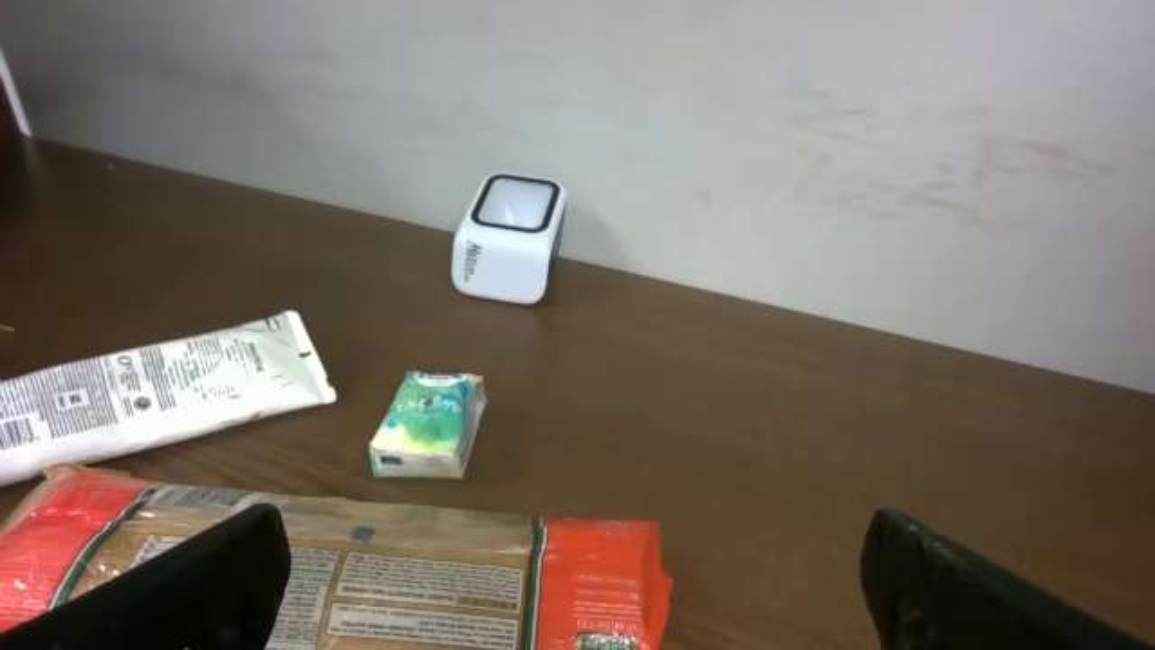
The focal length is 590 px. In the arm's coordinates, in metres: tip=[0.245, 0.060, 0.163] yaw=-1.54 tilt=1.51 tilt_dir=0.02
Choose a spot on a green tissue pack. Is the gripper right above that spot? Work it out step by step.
Green tissue pack: pixel (426, 432)
Going straight down, the gripper lands: below the picture
Error right in the picture ≈ -0.069 m
Error up in the picture ≈ 0.197 m
Picture right, in the arm's axes = (cos(yaw), sin(yaw)) = (cos(-1.54), sin(-1.54)) = (0.031, -1.000)
Picture up, in the arm's axes = (-sin(yaw), cos(yaw)) = (1.000, 0.031)
Move = error right × picture right + error up × picture up = -0.069 × (0.031, -1.000) + 0.197 × (1.000, 0.031) = (0.195, 0.075) m
Target = tip + move = (0.245, 0.060) + (0.195, 0.075) = (0.440, 0.135) m
Length of the move = √(0.195² + 0.075²) = 0.209 m
Lined up (within 0.02 m)? 0.209 ≥ 0.02, so no
